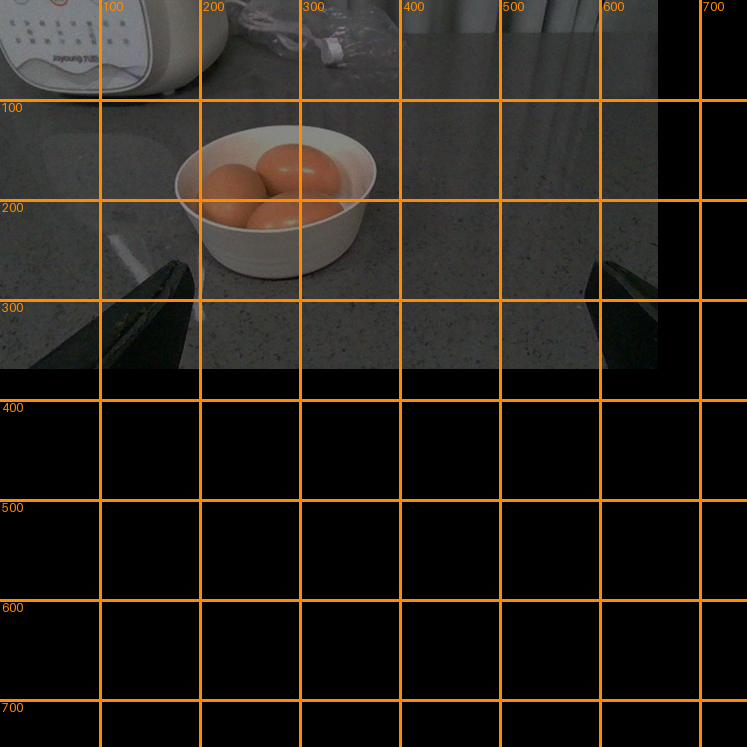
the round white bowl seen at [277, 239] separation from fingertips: 0.153 m
